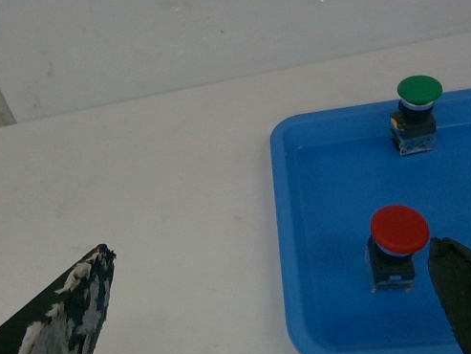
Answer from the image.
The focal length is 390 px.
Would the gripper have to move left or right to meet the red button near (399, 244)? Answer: right
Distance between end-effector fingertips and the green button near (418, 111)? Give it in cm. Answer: 30.4 cm
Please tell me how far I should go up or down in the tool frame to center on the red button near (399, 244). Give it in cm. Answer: down by 10.0 cm
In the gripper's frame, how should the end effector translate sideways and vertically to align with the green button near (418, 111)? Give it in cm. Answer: right by 15.6 cm, down by 6.3 cm
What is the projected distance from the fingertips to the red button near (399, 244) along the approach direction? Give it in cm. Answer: 11.6 cm
